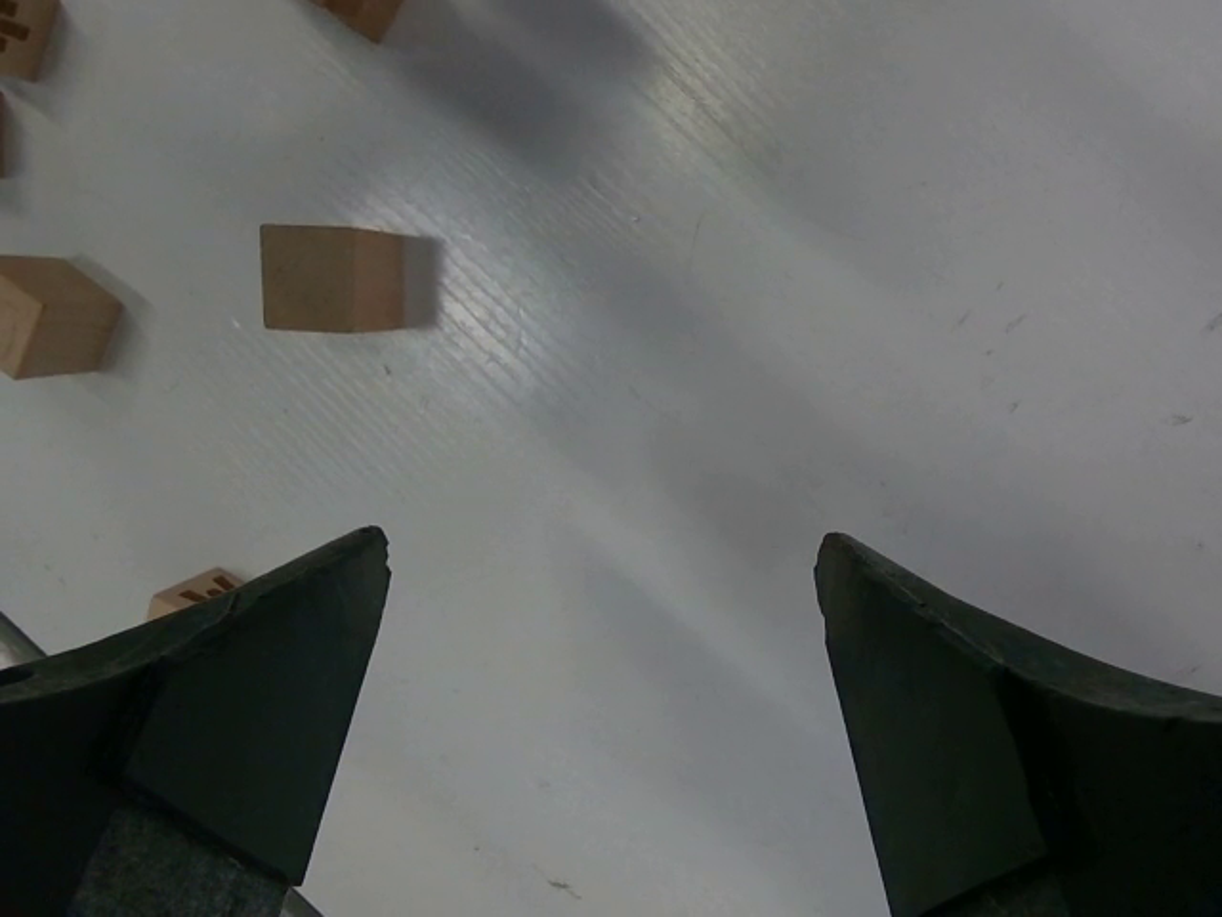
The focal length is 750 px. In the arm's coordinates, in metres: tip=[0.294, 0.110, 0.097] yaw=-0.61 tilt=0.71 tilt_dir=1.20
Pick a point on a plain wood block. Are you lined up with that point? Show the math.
Plain wood block: at (375, 27)
Going straight down, the gripper lands at: (669, 462)
Gap right in the picture ~ -0.088 m
Gap up in the picture ~ 0.129 m
Picture right, in the arm's axes = (cos(yaw), sin(yaw)) = (cos(-0.61), sin(-0.61)) = (0.820, -0.573)
Picture up, in the arm's axes = (-sin(yaw), cos(yaw)) = (0.573, 0.820)
Move = gap right * picture right + gap up * picture up = -0.088 * (0.820, -0.573) + 0.129 * (0.573, 0.820) = (0.002, 0.156) m
New position = tip + move = (0.294, 0.110) + (0.002, 0.156) = (0.296, 0.266) m
Distance to move = sqrt(0.002**2 + 0.156**2) = 0.156 m
Lined up (within 0.02 m)? 0.156 >= 0.02, so no
